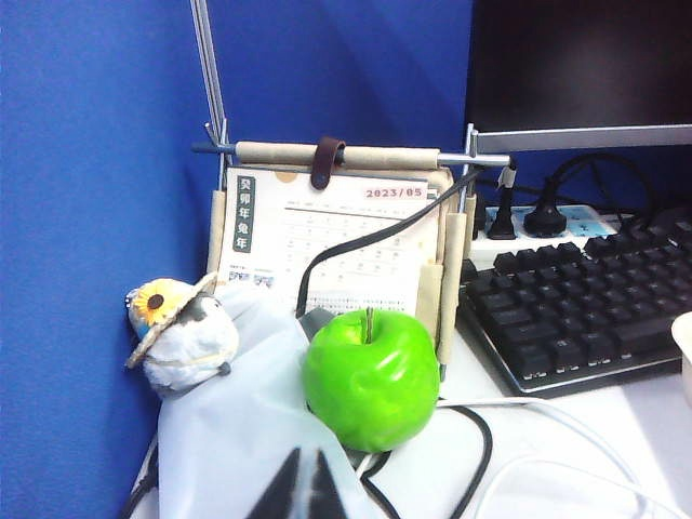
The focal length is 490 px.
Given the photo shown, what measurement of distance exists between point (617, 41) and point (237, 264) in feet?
1.088

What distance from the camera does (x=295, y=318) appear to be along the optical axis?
350 millimetres

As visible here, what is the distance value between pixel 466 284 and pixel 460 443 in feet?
0.455

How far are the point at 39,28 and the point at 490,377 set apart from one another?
33.8cm

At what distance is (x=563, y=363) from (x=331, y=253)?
0.172 m

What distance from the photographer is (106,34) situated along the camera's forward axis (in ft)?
0.954

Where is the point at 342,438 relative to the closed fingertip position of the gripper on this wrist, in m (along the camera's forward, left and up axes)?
(0.182, -0.002, -0.062)

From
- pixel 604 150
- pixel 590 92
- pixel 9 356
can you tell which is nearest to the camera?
pixel 9 356

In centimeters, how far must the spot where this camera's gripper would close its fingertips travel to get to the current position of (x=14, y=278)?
17.2

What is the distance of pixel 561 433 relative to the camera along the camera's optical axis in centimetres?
31.3

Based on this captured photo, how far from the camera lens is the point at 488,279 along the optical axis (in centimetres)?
40.4

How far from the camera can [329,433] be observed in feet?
0.881

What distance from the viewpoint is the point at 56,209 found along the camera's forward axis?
233 mm

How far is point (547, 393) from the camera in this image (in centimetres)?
33.1

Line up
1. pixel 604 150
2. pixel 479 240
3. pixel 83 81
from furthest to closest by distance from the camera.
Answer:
pixel 604 150
pixel 479 240
pixel 83 81

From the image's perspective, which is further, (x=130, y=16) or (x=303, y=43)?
(x=303, y=43)

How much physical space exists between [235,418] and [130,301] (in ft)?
0.317

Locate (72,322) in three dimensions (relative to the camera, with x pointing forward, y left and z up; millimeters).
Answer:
(241, 138, -30)

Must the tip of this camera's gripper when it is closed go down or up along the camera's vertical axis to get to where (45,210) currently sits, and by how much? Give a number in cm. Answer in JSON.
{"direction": "up", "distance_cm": 6.1}

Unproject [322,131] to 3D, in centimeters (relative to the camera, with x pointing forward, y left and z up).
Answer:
(54.3, 3.6, 14.3)

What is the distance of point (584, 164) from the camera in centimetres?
54.8

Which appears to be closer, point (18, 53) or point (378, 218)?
point (18, 53)

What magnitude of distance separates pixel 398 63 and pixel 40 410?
1.437ft

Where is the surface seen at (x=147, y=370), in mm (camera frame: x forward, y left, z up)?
(288, 121, -64)

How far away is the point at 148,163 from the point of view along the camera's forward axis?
34.3 cm

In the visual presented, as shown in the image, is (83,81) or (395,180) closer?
(83,81)

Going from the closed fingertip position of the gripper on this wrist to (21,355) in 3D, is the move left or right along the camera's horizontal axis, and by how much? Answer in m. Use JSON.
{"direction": "left", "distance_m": 0.129}
